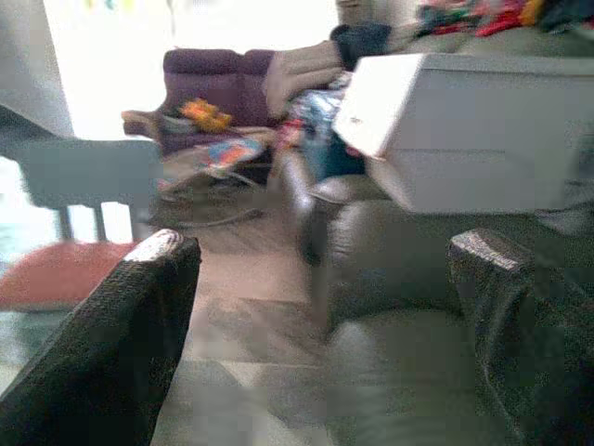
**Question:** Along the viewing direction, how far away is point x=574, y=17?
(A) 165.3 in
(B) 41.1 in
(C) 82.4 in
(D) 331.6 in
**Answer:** B

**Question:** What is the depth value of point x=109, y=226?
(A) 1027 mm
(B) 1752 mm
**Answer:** A

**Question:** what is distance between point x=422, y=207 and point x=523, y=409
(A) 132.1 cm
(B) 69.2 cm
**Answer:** B

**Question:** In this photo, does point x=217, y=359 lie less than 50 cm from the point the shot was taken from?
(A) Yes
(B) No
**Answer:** B

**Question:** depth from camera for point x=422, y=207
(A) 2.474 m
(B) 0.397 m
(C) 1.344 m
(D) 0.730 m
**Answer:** D

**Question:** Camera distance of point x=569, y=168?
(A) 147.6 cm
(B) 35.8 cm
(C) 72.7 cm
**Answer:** C

